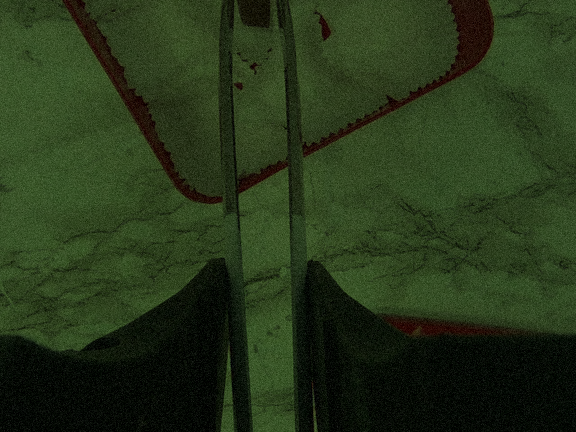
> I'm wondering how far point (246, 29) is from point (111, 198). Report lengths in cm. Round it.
roughly 14 cm
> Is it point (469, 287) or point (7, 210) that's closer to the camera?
point (7, 210)
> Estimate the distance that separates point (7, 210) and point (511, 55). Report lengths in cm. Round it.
roughly 35 cm
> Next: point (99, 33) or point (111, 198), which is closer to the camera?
point (99, 33)
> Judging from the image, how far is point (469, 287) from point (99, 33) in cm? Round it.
roughly 30 cm
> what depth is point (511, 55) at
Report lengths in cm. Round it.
roughly 26 cm
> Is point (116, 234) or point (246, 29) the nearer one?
point (246, 29)
